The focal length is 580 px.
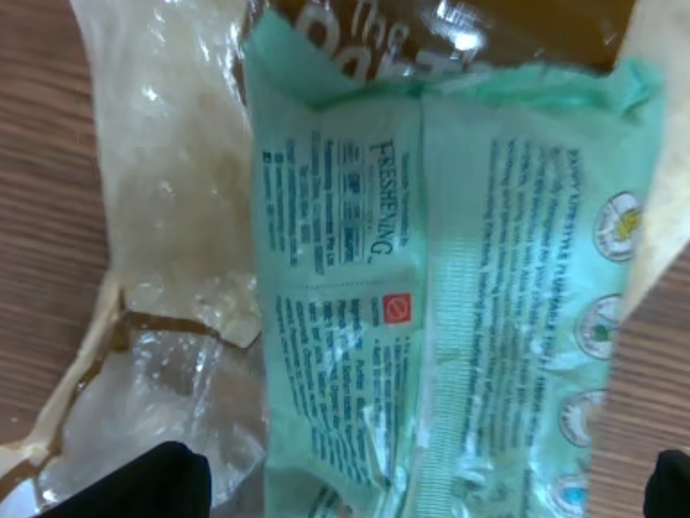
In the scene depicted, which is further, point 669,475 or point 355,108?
point 355,108

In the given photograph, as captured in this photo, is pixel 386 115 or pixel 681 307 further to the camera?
pixel 681 307

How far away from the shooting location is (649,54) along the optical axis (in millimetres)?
121

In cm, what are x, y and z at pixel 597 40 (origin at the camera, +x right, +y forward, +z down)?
(5.5, 12.1, -4.8)

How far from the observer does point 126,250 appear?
0.16 meters

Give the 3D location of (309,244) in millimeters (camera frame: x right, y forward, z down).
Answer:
(-6, 110, -3)

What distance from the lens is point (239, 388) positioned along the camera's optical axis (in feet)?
0.49

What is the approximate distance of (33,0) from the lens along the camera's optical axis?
0.14 meters

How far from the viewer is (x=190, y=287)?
0.15 meters

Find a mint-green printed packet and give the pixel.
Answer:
(438, 287)

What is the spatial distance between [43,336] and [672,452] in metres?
0.17

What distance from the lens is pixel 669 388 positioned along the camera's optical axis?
0.15m

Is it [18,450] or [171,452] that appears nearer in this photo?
[171,452]

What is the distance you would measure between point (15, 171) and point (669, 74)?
0.526 feet

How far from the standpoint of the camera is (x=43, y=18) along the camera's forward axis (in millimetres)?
143

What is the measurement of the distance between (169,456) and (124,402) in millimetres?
67

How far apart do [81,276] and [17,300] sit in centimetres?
2.2

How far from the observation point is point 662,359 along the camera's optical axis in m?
0.15
